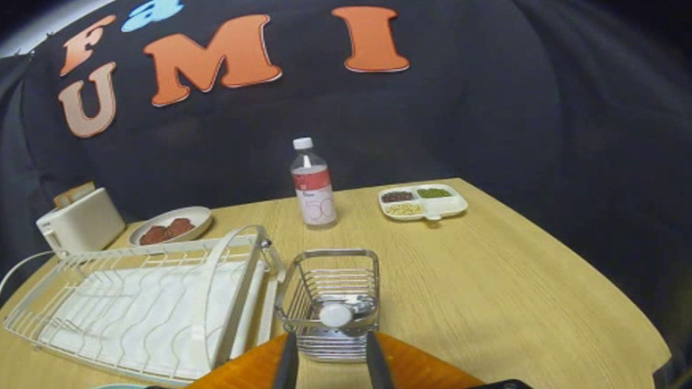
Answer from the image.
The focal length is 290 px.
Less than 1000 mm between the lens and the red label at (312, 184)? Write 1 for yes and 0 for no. 1
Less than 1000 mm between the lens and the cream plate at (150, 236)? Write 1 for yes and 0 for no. 1
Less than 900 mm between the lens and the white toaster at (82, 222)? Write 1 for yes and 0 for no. 1
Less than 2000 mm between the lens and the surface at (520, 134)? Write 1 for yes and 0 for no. 1
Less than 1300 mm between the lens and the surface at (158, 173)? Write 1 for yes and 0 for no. 1
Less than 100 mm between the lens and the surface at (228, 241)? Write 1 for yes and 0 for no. 0
